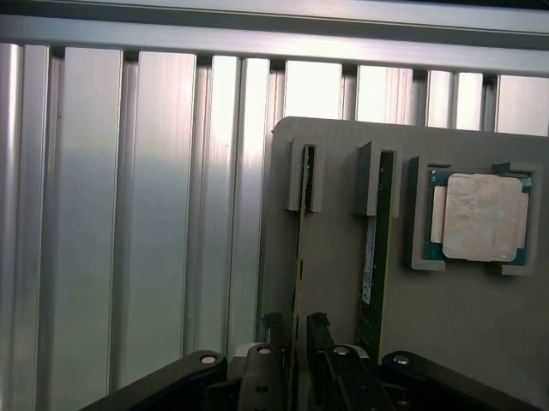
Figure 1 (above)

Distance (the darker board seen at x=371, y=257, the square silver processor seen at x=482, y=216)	2.3 in
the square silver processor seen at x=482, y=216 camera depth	6.6 in
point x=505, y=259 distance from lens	6.6 in
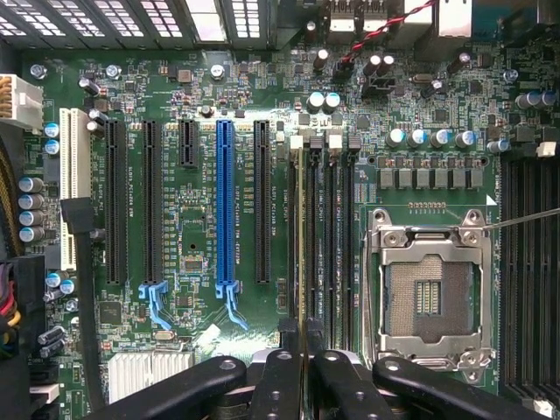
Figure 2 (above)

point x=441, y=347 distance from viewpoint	7.7 in
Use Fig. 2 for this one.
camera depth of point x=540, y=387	7.7 in
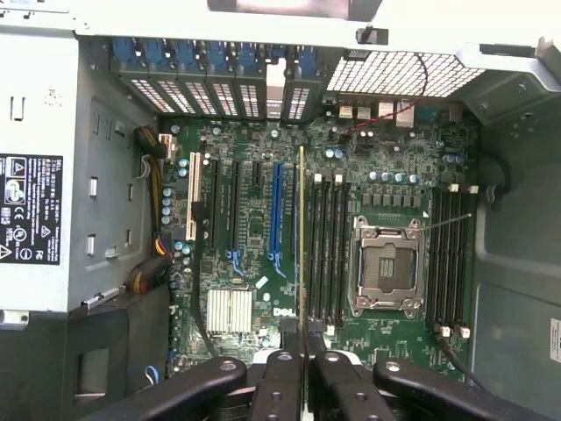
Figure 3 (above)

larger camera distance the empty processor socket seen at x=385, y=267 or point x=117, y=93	the empty processor socket seen at x=385, y=267
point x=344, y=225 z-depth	13.7 in
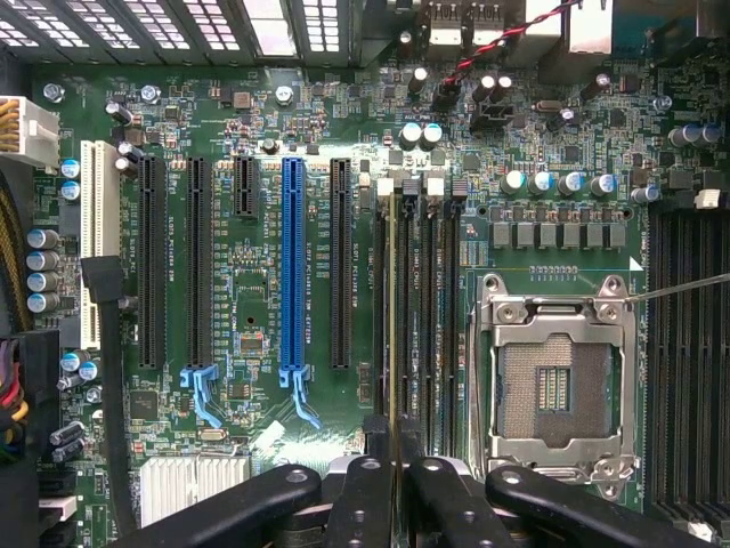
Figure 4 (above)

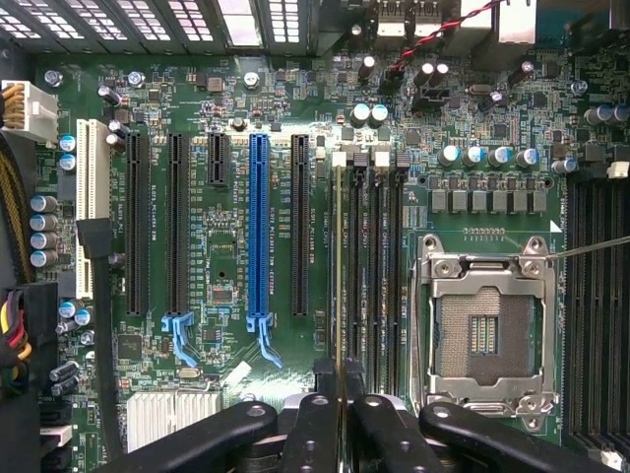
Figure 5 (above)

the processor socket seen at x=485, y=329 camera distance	7.9 in
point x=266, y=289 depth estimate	7.6 in
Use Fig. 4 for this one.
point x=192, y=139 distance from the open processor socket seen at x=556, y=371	7.5 in
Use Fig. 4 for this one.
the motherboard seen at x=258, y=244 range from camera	7.8 in
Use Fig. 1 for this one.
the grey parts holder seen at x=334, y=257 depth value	7.0 in
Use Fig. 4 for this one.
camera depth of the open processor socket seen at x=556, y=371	7.9 in
